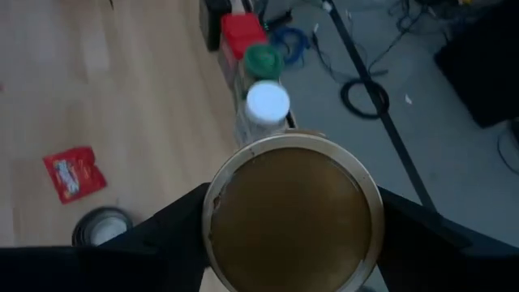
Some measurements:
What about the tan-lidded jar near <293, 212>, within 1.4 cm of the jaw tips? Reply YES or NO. NO.
